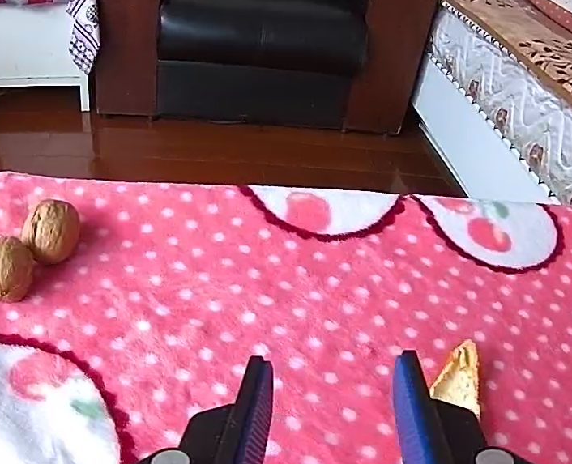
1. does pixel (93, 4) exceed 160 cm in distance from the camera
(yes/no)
No
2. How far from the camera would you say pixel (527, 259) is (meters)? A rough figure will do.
0.33 m
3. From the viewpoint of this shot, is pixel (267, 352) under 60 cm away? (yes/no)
Yes
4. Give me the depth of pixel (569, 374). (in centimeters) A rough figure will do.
26 cm
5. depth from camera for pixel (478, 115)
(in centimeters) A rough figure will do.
107 cm
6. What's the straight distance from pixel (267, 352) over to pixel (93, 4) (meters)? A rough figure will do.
1.19 m
